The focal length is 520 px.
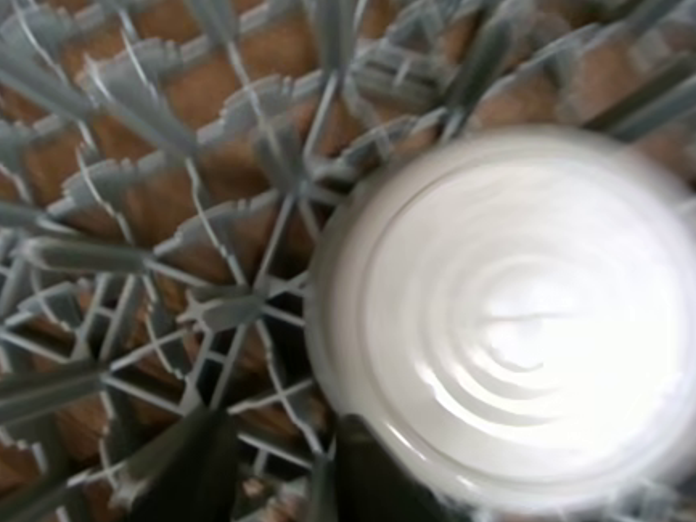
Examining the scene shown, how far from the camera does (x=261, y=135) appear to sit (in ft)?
0.723

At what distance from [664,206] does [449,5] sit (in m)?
0.131

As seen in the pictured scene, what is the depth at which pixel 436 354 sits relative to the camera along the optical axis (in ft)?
0.427

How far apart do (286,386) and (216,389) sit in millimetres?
31

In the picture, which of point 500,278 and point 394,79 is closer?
point 500,278

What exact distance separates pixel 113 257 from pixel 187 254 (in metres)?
0.030

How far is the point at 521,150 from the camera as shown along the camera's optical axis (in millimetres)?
134

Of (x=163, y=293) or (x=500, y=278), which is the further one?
(x=163, y=293)

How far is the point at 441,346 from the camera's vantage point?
130 mm

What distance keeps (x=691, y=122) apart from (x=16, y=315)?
29.2cm

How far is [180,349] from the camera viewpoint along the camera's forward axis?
21.5cm

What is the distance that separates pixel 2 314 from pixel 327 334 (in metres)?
0.170

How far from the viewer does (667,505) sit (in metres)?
0.209

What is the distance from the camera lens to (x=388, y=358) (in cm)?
13.0

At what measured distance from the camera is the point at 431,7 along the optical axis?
220 mm

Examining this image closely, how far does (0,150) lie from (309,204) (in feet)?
0.466

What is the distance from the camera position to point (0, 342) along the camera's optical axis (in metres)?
0.216

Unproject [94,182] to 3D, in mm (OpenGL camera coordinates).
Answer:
(-111, 35, -217)

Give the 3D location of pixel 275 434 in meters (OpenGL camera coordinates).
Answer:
(-0.030, -0.071, -0.213)

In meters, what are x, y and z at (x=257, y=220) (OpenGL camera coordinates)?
(-0.038, 0.017, -0.218)

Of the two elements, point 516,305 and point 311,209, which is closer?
point 516,305
